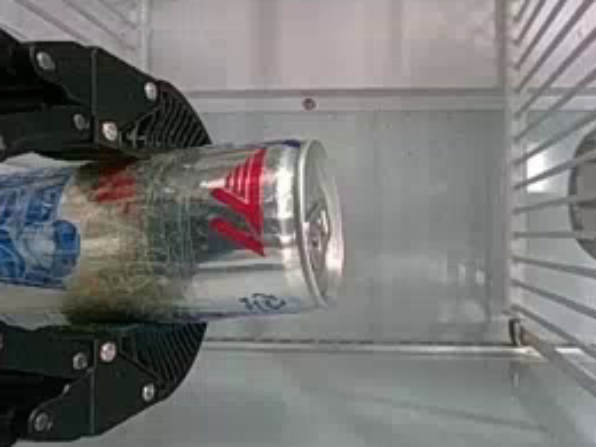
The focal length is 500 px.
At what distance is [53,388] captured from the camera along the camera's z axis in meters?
0.120

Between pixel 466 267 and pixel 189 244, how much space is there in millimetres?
264

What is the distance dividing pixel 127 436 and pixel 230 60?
279 mm

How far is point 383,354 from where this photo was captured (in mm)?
336

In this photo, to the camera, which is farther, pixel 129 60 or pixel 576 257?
pixel 129 60

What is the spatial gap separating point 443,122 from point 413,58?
5.2 centimetres

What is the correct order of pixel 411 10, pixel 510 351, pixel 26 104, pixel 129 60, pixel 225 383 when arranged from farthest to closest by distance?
pixel 129 60 > pixel 411 10 > pixel 510 351 > pixel 225 383 > pixel 26 104

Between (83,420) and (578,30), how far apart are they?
1.243 feet

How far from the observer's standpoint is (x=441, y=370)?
11.54 inches

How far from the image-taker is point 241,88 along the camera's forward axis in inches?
15.35

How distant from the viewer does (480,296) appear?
354 mm

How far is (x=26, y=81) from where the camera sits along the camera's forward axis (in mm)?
125

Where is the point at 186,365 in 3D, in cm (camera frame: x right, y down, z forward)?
(-3.4, 4.5, 16.3)

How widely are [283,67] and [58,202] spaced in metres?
0.257

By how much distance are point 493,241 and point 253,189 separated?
0.266 metres

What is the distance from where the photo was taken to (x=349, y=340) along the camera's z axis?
1.187ft

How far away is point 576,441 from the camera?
179 mm

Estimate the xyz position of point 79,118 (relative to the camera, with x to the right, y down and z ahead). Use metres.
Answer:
(-0.054, -0.026, 0.134)

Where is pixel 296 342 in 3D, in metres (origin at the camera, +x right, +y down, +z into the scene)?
(0.000, 0.086, 0.361)

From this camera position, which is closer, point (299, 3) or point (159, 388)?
point (159, 388)

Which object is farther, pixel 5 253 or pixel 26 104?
pixel 5 253

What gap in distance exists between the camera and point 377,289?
372 mm

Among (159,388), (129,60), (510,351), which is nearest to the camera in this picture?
(159,388)
